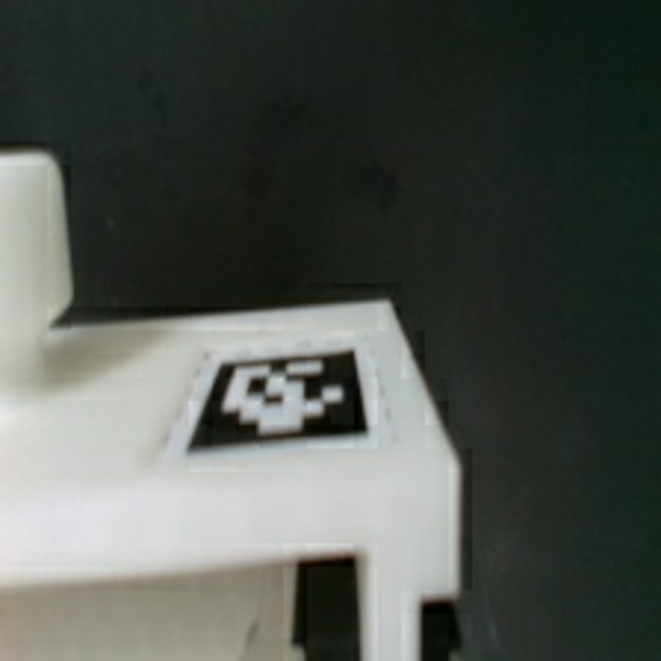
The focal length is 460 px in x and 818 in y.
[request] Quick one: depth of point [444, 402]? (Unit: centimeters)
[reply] 14.1 cm
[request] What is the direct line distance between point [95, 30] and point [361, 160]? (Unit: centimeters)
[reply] 7.2 cm
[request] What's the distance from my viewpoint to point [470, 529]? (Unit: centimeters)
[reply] 14.8 cm
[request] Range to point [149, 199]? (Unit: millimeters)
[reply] 128 mm
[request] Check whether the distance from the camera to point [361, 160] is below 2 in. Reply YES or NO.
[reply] NO
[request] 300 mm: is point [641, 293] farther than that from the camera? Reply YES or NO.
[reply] NO
